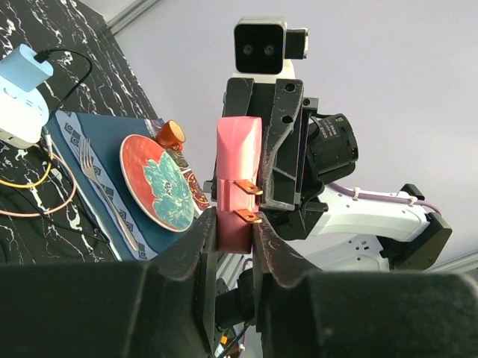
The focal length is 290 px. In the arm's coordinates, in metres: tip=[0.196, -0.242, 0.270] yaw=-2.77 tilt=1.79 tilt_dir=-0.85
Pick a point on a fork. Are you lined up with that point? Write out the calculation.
Fork: at (85, 148)
Going straight down, the gripper lands: left of the picture
Error right in the picture ≈ -0.069 m, after correcting for the viewing angle (in raw pixels, the point is right of the landing spot)
Error up in the picture ≈ 0.323 m
Picture right, in the arm's axes = (cos(yaw), sin(yaw)) = (cos(-2.77), sin(-2.77)) = (-0.932, -0.363)
Picture up, in the arm's axes = (-sin(yaw), cos(yaw)) = (0.363, -0.932)
Move = error right × picture right + error up × picture up = -0.069 × (-0.932, -0.363) + 0.323 × (0.363, -0.932) = (0.182, -0.276) m
Target = tip + move = (0.196, -0.242) + (0.182, -0.276) = (0.378, -0.518) m
Distance to move = √(0.182² + (-0.276)²) = 0.331 m
Lined up (within 0.02 m)? 0.331 ≥ 0.02, so no
